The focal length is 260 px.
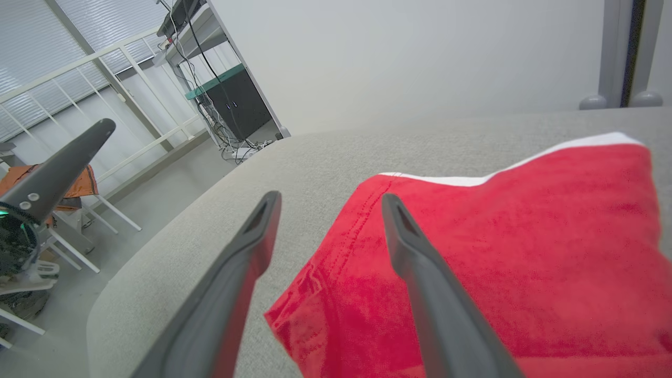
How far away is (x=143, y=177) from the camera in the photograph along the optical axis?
259.4 cm

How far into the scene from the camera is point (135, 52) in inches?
93.49

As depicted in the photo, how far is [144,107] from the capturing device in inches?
98.02

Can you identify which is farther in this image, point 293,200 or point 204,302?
point 293,200

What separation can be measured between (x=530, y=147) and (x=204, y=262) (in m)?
0.356

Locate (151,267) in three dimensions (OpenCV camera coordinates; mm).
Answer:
(-252, 112, 346)

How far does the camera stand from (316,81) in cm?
83.8

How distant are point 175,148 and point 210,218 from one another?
9.172ft

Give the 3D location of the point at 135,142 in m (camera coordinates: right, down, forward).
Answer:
(-1.989, -0.435, 2.513)

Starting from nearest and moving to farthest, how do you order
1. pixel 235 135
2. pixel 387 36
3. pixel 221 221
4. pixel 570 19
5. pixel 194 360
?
pixel 194 360 < pixel 221 221 < pixel 570 19 < pixel 387 36 < pixel 235 135

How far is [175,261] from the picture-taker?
12.85 inches

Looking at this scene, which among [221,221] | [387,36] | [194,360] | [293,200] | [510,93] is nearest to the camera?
[194,360]

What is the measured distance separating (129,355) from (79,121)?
3.029m

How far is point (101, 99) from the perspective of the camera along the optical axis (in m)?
2.305

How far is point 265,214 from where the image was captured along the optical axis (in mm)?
92

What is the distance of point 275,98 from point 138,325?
3.040ft

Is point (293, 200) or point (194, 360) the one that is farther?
point (293, 200)

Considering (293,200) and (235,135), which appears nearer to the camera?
(293,200)

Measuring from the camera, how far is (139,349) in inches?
9.34

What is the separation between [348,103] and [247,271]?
0.801 metres

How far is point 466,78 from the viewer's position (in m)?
0.558

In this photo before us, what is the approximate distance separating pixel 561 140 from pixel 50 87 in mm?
3306

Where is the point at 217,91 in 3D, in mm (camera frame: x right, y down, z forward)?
(-826, -666, 1799)
